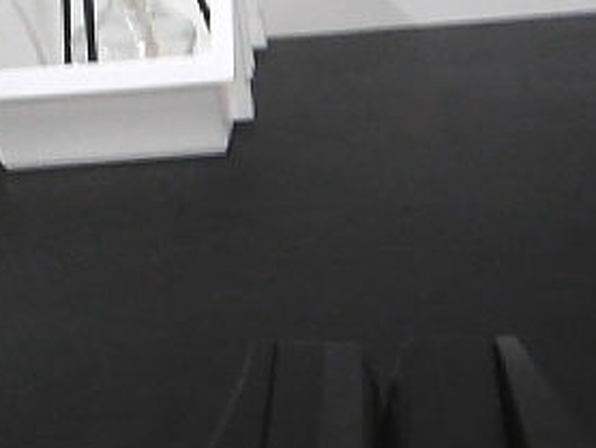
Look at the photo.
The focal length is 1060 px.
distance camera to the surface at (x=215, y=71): 58.0 centimeters.
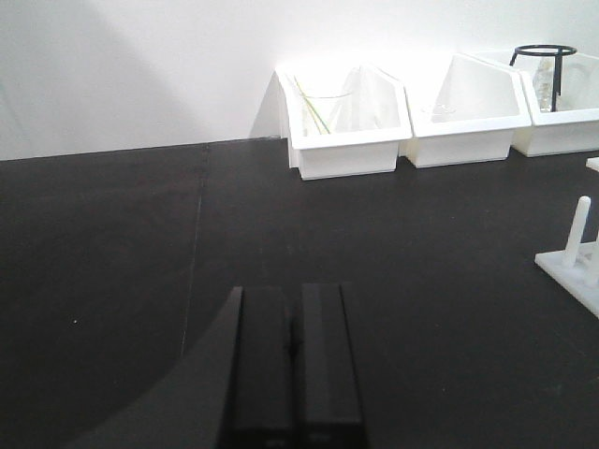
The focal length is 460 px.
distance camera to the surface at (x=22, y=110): 75.1 centimeters.
